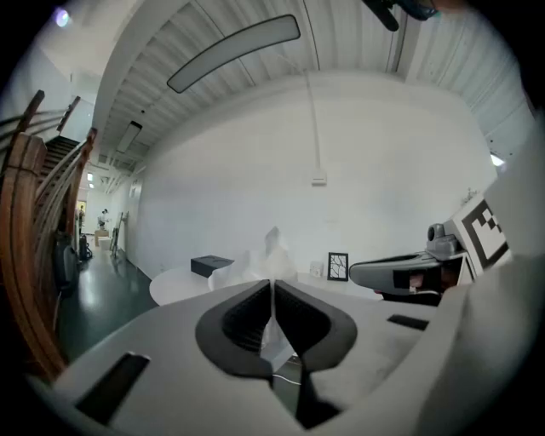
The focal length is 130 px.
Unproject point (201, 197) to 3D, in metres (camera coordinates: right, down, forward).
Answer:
(-0.656, -0.194, 1.097)

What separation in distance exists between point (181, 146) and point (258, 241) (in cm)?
169.2

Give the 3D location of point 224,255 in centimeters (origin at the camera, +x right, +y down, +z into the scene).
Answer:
(-36.8, 29.2, 93.5)

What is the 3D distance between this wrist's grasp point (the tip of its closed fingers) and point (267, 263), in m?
0.020

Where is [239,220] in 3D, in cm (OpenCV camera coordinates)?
(-23.8, 1.5, 92.1)

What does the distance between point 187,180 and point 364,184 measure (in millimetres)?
1581

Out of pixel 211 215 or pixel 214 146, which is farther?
pixel 214 146

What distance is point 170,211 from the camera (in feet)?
4.174

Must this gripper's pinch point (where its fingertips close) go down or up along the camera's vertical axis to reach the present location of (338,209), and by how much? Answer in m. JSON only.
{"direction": "up", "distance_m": 0.101}

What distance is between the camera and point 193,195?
114.2 cm

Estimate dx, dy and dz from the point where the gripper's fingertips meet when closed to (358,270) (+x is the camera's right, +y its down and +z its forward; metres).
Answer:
(0.096, 0.010, 0.022)

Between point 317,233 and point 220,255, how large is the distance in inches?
28.95

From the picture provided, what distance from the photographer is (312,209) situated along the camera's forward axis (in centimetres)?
75.4

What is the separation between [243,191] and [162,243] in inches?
51.19

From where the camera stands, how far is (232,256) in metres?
0.907

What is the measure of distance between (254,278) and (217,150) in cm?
132.5

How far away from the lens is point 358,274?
0.431ft

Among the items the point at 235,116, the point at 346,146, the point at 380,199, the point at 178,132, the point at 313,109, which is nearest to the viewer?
the point at 380,199

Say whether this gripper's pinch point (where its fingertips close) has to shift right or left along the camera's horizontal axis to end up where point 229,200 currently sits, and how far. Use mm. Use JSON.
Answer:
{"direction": "left", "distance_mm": 343}

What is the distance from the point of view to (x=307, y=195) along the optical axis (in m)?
0.774

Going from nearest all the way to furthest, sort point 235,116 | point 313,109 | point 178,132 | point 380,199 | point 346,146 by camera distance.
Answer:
1. point 380,199
2. point 346,146
3. point 313,109
4. point 235,116
5. point 178,132

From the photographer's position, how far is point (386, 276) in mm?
101

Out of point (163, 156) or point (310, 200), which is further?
point (163, 156)

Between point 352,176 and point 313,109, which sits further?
point 313,109

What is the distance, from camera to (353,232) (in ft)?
2.166

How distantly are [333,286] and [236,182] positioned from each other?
3.085 feet

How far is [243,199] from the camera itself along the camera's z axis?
93.1 centimetres
